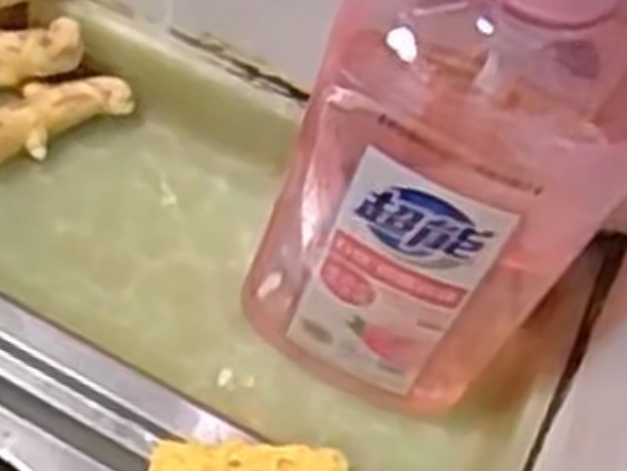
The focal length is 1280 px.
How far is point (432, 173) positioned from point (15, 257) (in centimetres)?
19.9

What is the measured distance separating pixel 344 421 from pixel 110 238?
11.8cm

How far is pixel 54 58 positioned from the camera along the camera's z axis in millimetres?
520

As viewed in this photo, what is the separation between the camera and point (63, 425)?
1.592ft

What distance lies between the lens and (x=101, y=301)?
0.502 m

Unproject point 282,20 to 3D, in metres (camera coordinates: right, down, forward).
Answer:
(-0.012, -0.081, 0.493)

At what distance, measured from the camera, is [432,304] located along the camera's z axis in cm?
43.1

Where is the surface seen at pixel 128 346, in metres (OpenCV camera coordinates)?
(-0.072, 0.043, 0.497)

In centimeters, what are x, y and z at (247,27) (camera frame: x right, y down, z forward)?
(-2.6, -8.1, 50.4)

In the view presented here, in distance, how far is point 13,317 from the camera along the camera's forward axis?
1.616 ft

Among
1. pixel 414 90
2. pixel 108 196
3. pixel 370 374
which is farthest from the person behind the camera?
pixel 108 196

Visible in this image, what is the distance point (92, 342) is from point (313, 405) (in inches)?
3.50

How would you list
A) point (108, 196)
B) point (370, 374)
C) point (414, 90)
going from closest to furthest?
point (414, 90) → point (370, 374) → point (108, 196)

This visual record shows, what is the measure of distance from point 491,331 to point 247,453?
0.097 meters

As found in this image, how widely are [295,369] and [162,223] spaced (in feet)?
0.266

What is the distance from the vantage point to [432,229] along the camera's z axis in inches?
15.57

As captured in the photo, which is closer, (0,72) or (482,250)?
(482,250)

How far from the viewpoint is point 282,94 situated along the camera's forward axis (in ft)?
1.699

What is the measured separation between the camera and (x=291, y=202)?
439 millimetres

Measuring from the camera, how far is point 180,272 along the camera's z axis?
20.40 inches

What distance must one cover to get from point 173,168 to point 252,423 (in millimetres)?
119

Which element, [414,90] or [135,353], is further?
[135,353]

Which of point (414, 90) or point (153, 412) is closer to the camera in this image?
point (414, 90)
